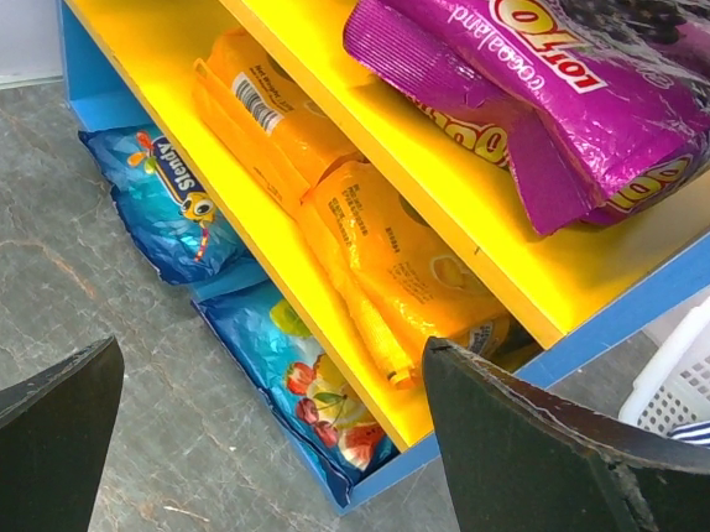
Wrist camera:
Which side of the image centre has room free of the purple grape bag near (627,79), right or left?
Left.

If the image is split into two equal columns numbered 0 and 1 from the left, which holds the purple grape bag near (627,79), column 0 or column 1?
Column 1.

